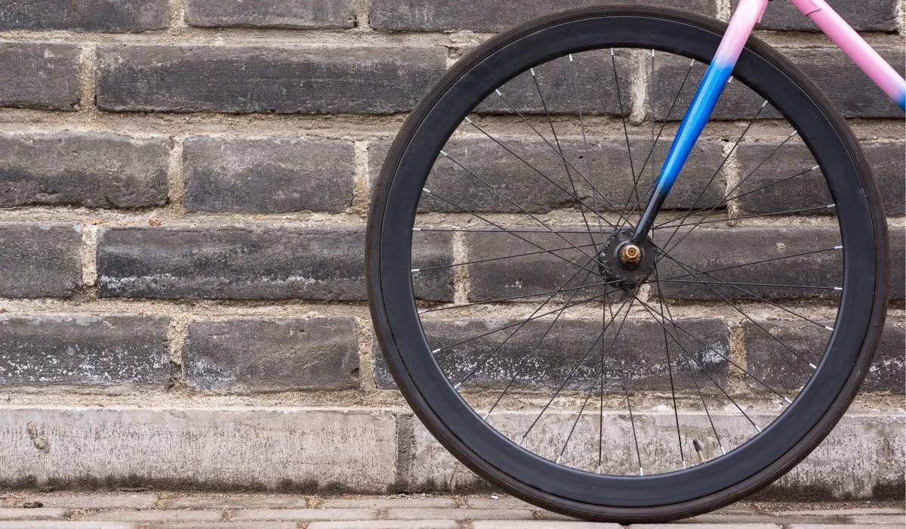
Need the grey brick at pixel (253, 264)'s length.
From one end to the other, the grey brick at pixel (253, 264) is roughly 0.52 meters.

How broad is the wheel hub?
The true width of the wheel hub is 0.07 meters.

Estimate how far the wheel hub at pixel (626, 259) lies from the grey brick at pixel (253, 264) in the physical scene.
The segment joining the grey brick at pixel (253, 264) and the wheel hub at pixel (626, 259) has a length of 0.58 meters.

